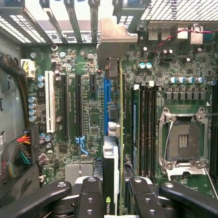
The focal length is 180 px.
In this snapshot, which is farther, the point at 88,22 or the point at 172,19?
the point at 172,19

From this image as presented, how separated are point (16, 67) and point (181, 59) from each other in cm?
22.6

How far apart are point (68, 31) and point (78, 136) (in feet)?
0.46

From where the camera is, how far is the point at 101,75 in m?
0.26

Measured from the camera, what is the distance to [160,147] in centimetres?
27.3

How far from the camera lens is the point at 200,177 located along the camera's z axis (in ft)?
0.93

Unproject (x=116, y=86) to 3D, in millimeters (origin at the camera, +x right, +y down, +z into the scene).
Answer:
(11, -33, 261)

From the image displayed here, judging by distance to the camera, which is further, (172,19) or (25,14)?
(172,19)

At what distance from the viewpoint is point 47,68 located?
0.838 feet

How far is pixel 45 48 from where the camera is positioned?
0.25 metres

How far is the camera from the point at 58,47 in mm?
256

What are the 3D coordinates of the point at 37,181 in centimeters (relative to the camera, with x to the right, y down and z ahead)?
(-9.6, 9.7, 23.2)

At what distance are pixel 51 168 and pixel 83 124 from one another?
0.267ft

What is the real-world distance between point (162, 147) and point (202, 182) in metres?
0.09

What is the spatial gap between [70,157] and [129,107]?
0.378 ft

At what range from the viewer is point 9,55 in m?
0.20

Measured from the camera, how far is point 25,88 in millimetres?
249

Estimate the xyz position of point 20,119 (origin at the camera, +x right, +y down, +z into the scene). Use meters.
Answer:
(-0.124, 0.015, 0.245)

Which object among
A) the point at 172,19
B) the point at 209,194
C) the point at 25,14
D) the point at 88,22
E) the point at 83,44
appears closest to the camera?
the point at 25,14

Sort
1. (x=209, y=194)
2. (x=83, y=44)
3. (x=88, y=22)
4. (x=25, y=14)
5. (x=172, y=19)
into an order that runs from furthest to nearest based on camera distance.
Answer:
1. (x=209, y=194)
2. (x=83, y=44)
3. (x=172, y=19)
4. (x=88, y=22)
5. (x=25, y=14)

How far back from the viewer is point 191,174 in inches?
11.08

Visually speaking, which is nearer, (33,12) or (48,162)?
(33,12)

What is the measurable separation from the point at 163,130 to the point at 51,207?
8.46 inches
